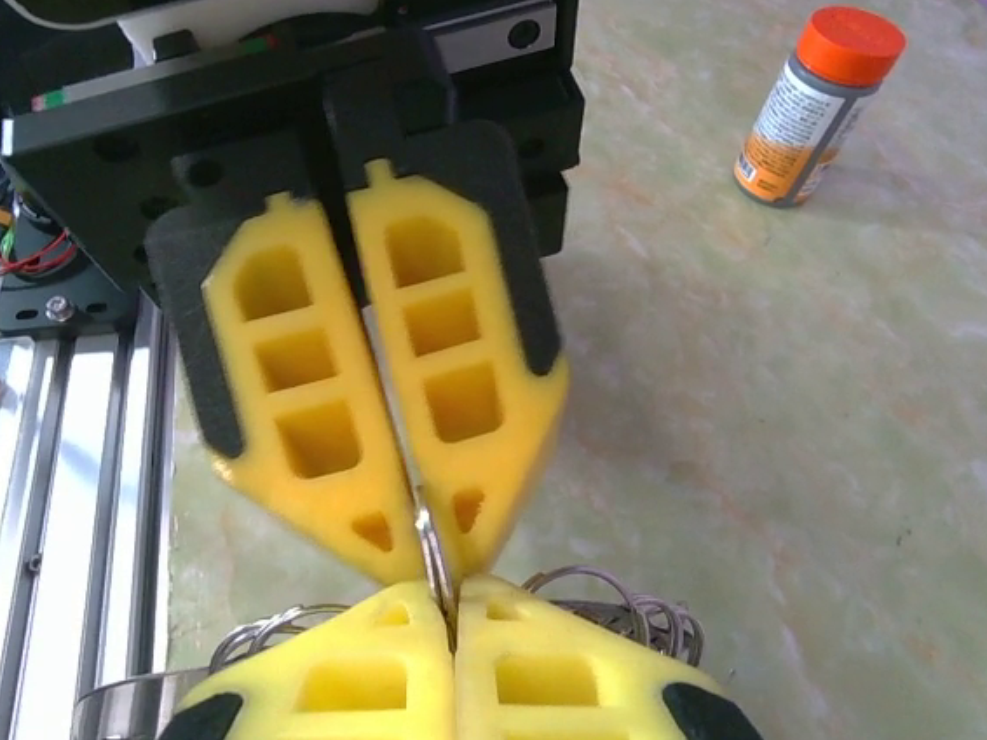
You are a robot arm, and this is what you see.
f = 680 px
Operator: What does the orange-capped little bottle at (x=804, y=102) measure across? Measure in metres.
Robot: Somewhere near 0.050 m.
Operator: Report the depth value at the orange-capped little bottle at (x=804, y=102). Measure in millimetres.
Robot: The camera is 386 mm from the orange-capped little bottle at (x=804, y=102).
